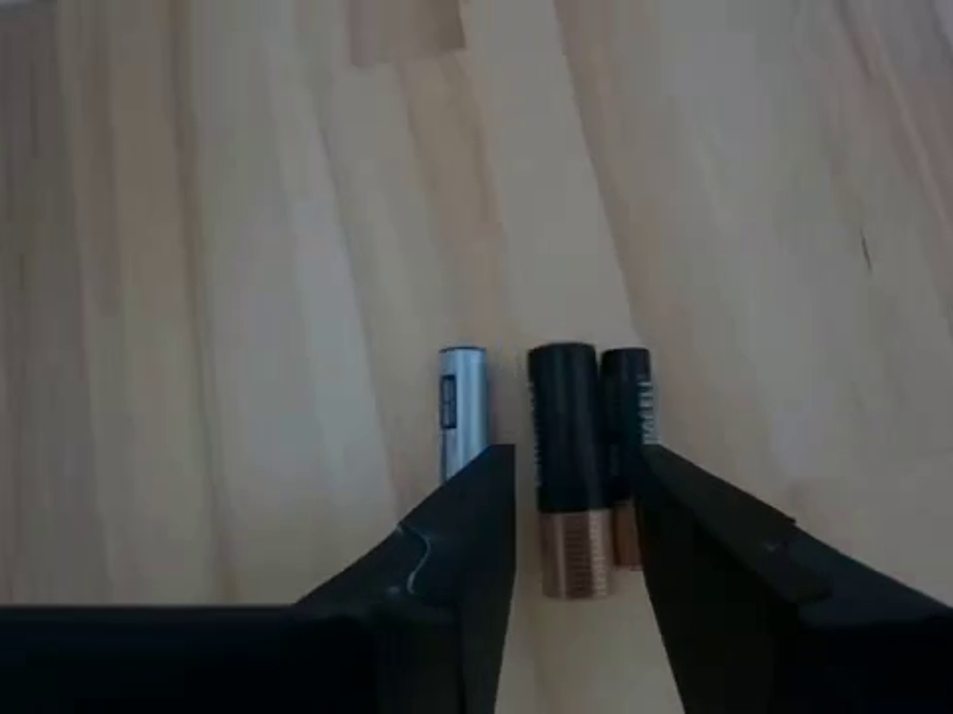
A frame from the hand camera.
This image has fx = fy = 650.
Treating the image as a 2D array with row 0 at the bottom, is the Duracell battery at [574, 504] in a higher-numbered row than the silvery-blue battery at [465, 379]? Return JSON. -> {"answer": "no"}
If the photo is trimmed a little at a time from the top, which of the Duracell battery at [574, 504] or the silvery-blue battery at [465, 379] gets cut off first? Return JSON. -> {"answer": "the silvery-blue battery"}
